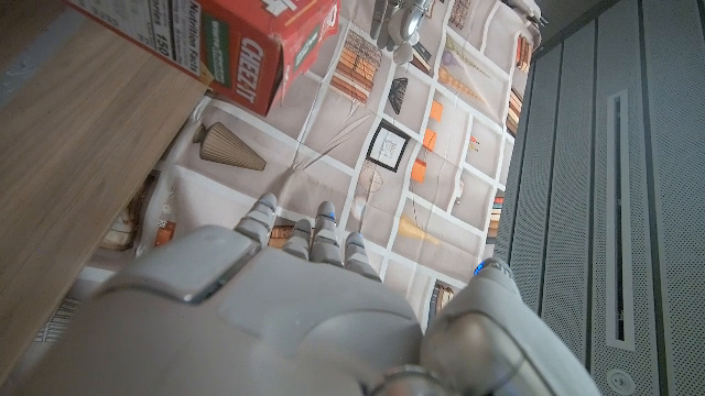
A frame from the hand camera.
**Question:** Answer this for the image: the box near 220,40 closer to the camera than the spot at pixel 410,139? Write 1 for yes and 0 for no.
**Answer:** 1

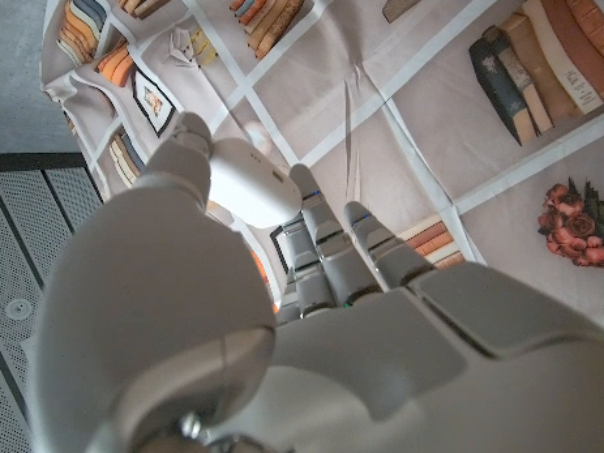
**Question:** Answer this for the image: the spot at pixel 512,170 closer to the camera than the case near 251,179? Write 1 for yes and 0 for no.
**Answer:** 0

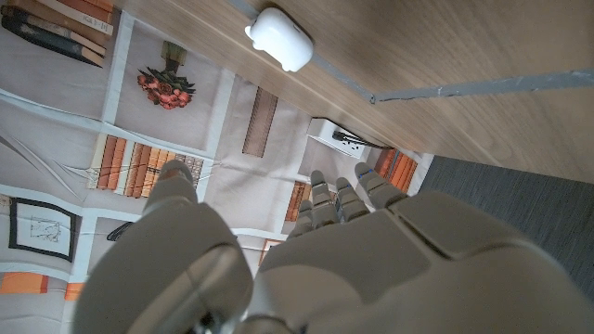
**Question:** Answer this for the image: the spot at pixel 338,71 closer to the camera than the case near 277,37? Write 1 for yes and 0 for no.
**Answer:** 0

